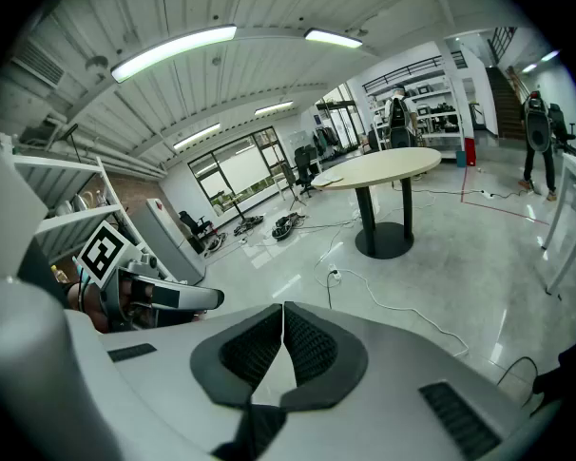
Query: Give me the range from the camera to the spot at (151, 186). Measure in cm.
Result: Around 298.6 cm.
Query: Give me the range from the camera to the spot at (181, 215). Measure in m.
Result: 3.622 m, roughly.
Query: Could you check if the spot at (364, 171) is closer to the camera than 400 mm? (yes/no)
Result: no
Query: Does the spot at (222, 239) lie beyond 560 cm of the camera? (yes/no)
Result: no
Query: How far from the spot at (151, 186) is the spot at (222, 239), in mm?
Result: Straight line: 2645 mm.
